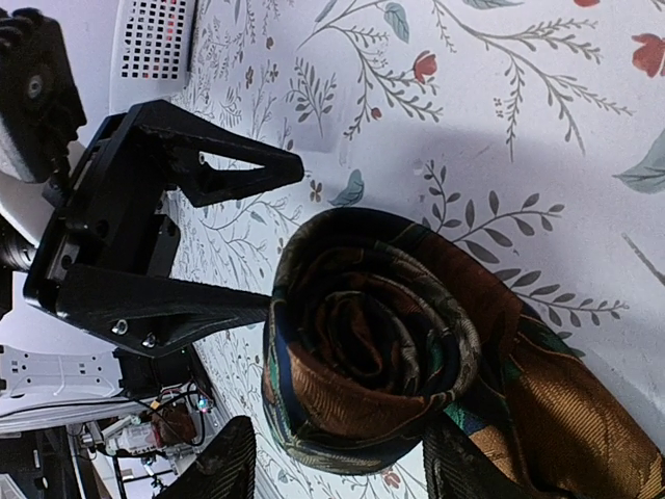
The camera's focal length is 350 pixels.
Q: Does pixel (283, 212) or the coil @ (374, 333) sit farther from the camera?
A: pixel (283, 212)
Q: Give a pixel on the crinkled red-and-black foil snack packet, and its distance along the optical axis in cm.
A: can't see any crinkled red-and-black foil snack packet
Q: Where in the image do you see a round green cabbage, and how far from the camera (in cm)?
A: round green cabbage not visible
